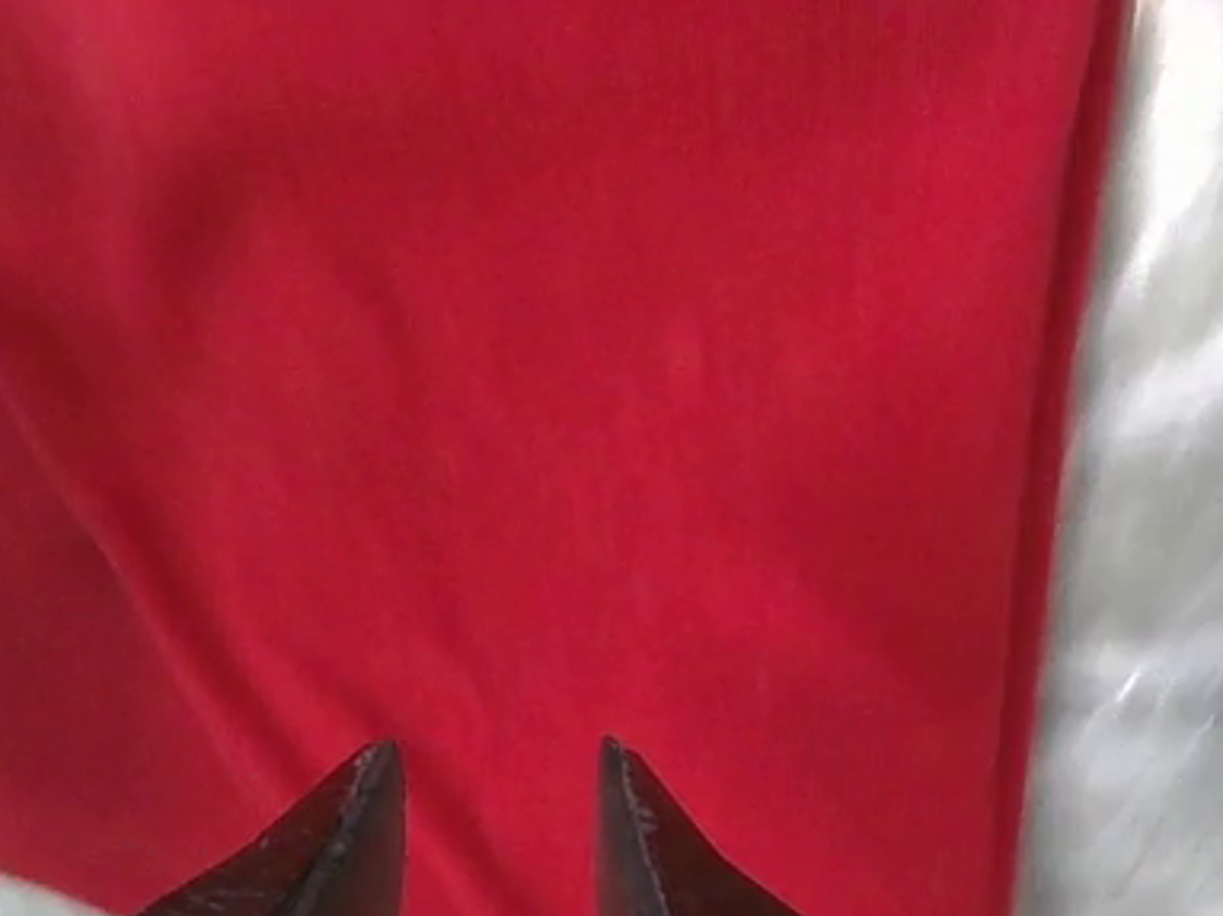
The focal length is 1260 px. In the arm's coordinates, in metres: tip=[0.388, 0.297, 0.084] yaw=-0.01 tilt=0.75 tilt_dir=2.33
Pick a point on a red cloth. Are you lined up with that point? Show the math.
Red cloth: pixel (496, 298)
Spot straight below the gripper: (706, 629)
Offset right in the picture: about -0.036 m
Offset up in the picture: about 0.048 m
Picture right, in the arm's axes = (cos(yaw), sin(yaw)) = (cos(-0.01), sin(-0.01)) = (1.000, -0.010)
Picture up, in the arm's axes = (-sin(yaw), cos(yaw)) = (0.010, 1.000)
Move = offset right * picture right + offset up * picture up = -0.036 * (1.000, -0.010) + 0.048 * (0.010, 1.000) = (-0.036, 0.048) m
Target = tip + move = (0.388, 0.297) + (-0.036, 0.048) = (0.352, 0.345) m
Length of the move = sqrt((-0.036)^2 + 0.048^2) = 0.060 m
Lined up (within 0.02 m)? 0.060 >= 0.02, so no
